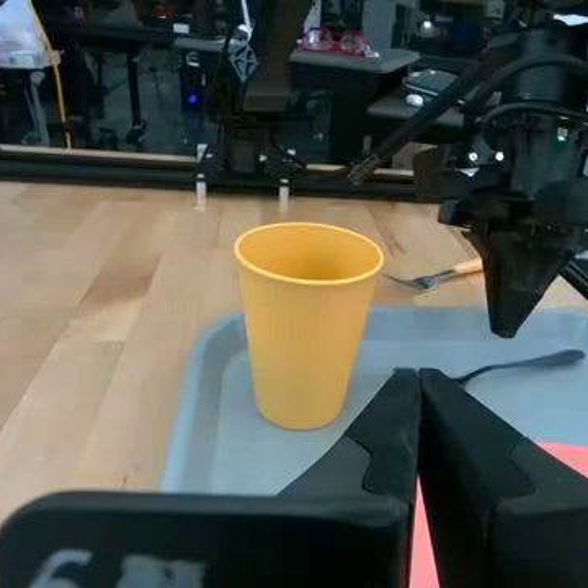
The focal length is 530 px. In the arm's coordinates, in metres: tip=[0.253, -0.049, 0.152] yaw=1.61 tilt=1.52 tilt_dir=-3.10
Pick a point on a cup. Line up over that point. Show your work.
Cup: at (307, 262)
Spot straight below the gripper: below the image
Gap right in the image ≈ -0.042 m
Gap up in the image ≈ 0.215 m
Image right, in the arm's axes = (cos(yaw), sin(yaw)) = (cos(1.61), sin(1.61)) = (-0.039, 0.999)
Image up, in the arm's axes = (-sin(yaw), cos(yaw)) = (-0.999, -0.039)
Move = gap right × image right + gap up × image up = -0.042 × (-0.039, 0.999) + 0.215 × (-0.999, -0.039) = (-0.213, -0.050) m
Goal = tip + move = (0.253, -0.049) + (-0.213, -0.050) = (0.040, -0.099) m
Distance to move = √((-0.213)² + (-0.050)²) = 0.219 m
Already lined up (within 0.02 m)? 0.219 ≥ 0.02, so no
